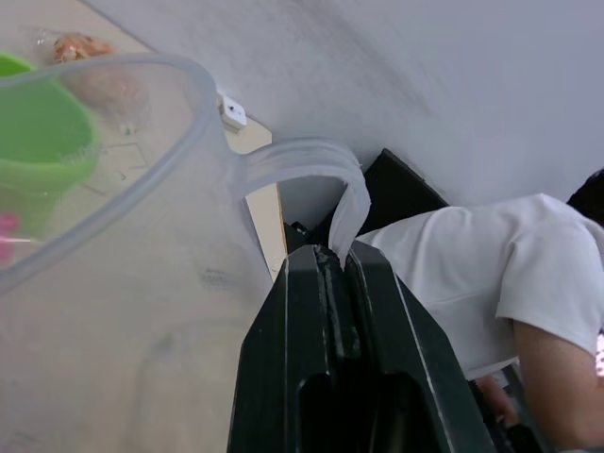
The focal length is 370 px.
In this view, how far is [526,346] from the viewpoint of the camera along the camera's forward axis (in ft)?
1.853

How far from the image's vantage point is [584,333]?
52.8 cm

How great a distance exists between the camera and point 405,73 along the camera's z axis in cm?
70.2

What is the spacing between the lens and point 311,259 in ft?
0.261

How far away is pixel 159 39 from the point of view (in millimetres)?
581

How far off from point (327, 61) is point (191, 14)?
0.238 meters

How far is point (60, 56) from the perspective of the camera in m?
0.402

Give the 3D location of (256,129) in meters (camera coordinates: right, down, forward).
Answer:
(-0.086, -0.177, 0.694)

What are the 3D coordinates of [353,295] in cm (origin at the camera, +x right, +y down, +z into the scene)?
(1.0, 1.4, 7.0)

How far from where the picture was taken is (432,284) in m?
0.696

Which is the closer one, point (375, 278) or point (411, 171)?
point (375, 278)

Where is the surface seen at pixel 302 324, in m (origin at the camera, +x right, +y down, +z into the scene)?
(0.000, 0.017, 0.062)

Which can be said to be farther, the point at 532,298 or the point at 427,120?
the point at 427,120

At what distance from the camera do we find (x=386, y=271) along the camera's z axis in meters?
0.072

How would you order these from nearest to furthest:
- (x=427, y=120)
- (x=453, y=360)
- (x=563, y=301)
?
(x=453, y=360) < (x=563, y=301) < (x=427, y=120)

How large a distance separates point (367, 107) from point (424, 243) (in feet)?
0.968

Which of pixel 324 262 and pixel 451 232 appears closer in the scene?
pixel 324 262

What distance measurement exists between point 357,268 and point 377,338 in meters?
0.017

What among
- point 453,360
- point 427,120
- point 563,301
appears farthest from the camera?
point 427,120

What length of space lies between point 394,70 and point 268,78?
238 millimetres

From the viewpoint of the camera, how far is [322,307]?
0.065 metres

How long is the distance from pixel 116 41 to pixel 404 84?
1.667 ft

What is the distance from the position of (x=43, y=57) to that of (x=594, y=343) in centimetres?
79.4
